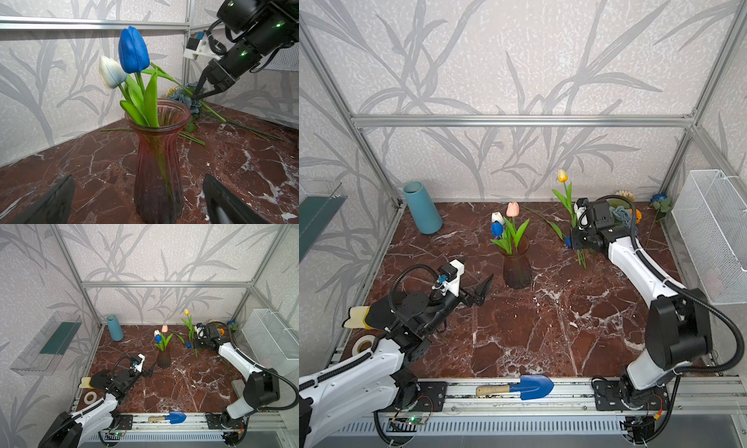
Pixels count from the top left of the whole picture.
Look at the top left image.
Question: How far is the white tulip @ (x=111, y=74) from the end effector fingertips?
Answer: 5.1 in in a straight line.

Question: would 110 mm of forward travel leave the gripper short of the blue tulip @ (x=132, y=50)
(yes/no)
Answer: no

